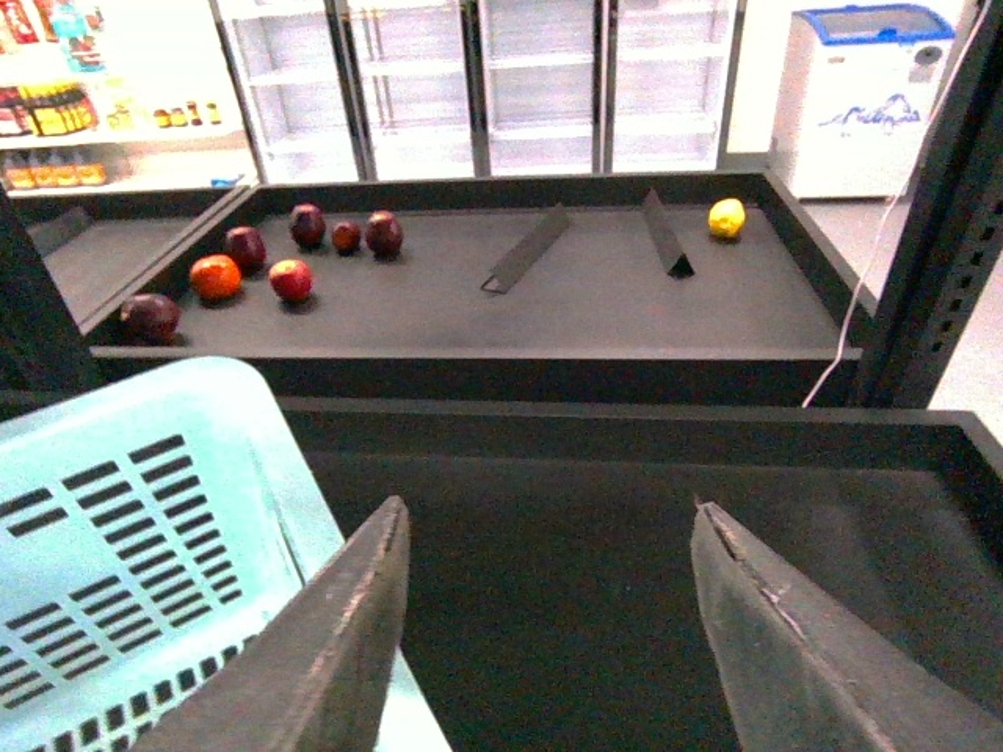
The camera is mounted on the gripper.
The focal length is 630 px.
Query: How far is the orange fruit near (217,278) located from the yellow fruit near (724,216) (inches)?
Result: roughly 37.3 inches
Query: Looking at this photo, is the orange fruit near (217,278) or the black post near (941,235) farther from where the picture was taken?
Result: the orange fruit
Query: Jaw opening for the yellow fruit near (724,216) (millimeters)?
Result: roughly 72 millimeters
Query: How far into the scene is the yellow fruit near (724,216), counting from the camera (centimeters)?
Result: roughly 118.9 centimeters
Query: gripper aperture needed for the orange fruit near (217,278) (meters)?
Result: roughly 0.089 meters
